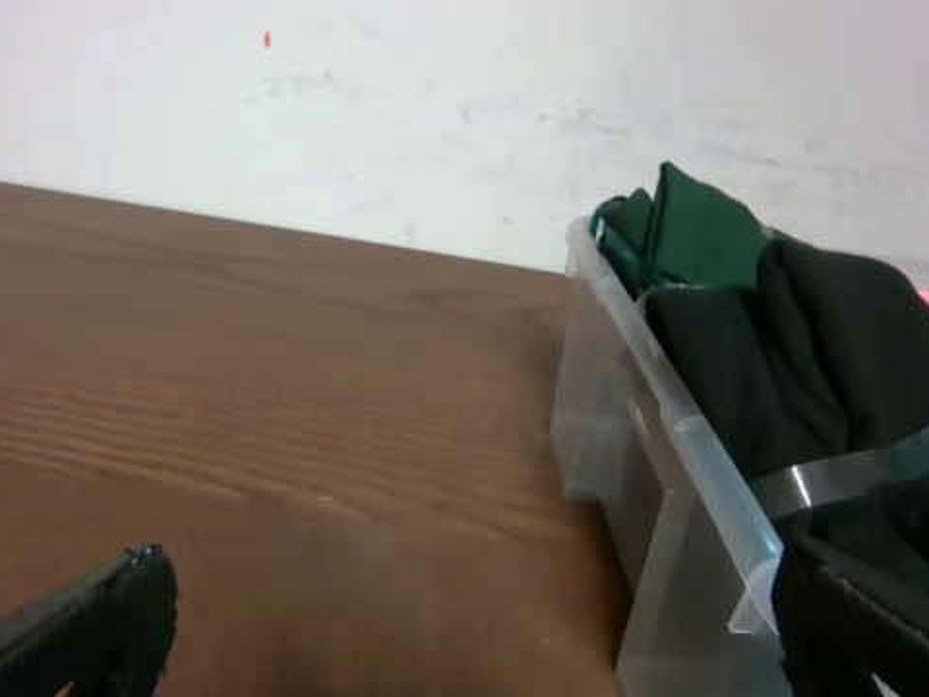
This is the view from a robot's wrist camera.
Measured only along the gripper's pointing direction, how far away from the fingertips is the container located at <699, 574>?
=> 7.8 cm
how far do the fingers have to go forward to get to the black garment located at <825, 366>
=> 10.3 cm
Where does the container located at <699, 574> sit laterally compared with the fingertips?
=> right 7.8 cm
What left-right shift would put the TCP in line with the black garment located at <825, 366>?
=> right 11.5 cm
